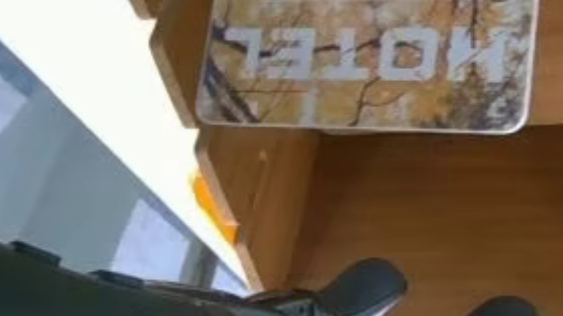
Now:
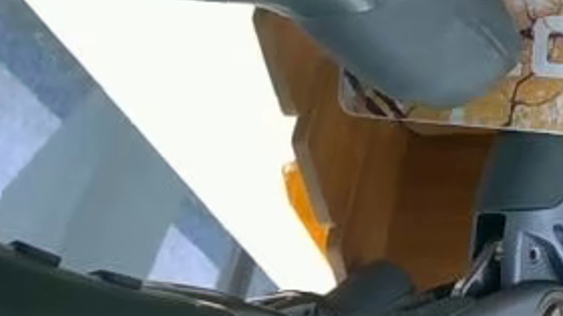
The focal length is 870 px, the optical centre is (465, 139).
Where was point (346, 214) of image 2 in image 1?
[251, 213]
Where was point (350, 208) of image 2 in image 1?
[256, 207]
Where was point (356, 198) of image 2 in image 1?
[260, 198]
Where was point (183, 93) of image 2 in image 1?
[124, 88]
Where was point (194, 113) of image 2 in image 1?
[135, 106]
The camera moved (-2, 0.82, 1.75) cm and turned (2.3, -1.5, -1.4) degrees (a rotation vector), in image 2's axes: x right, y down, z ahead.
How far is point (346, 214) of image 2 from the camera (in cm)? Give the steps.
Same point in image 1: (251, 213)
Lens distortion: small
Without the rotation = (251, 213) rotated by (-2.3, 1.5, 1.4) degrees = (272, 243)
Disparity in x = 272 − 346 = -74 px
Pixels from centre = 272 − 465 = -193 px
Depth = (focal length × move right − pixels from centre × move ahead) / disparity = (870 × (-2) − (-193) × 1.75) / (-74) = (-1740 − (-337.75)) / (-74) = -1402.25 / (-74) = 18.9 cm
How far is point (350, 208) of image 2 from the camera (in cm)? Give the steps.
Same point in image 1: (256, 207)
Lens distortion: small
Without the rotation = (256, 207) rotated by (-2.3, 1.5, 1.4) degrees = (277, 237)
Disparity in x = 277 − 350 = -73 px
Pixels from centre = 277 − 465 = -188 px
Depth = (focal length × move right − pixels from centre × move ahead) / disparity = (870 × (-2) − (-188) × 1.75) / (-73) = (-1740 − (-329)) / (-73) = -1411 / (-73) = 19.3 cm
